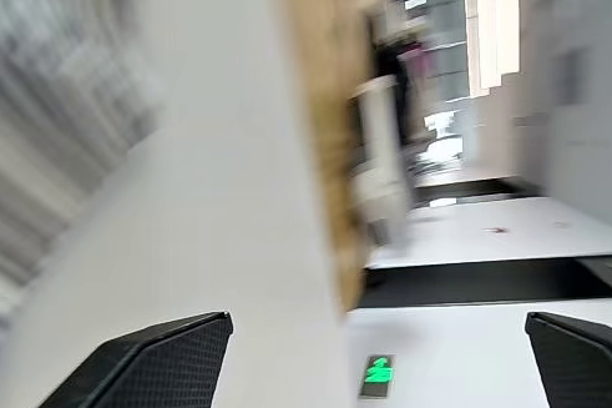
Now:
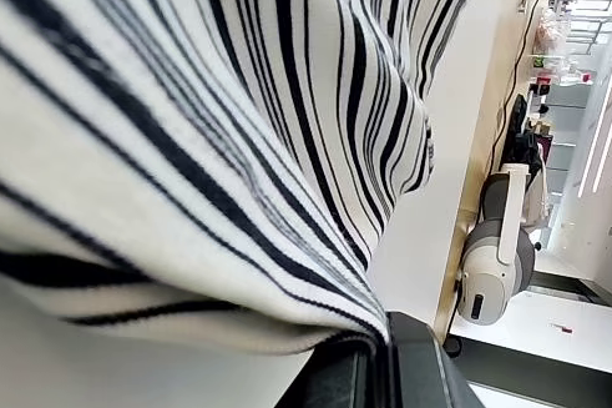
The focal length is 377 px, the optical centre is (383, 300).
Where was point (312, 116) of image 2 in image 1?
out of view
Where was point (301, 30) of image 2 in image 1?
out of view
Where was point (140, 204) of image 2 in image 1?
out of view
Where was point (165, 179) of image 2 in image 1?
out of view
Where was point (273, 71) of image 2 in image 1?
out of view
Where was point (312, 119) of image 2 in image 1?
out of view
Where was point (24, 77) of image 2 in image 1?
out of view
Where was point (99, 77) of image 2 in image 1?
out of view
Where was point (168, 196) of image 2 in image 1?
out of view
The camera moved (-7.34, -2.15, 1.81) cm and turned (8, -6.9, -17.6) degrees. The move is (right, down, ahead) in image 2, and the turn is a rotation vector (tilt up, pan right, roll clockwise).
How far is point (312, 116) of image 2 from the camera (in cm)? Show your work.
Match in image 1: out of view, so can't triangulate
Depth by eye ≈ 11.0 cm
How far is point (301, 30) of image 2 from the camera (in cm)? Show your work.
Match in image 1: out of view, so can't triangulate
Depth by eye ≈ 9.6 cm
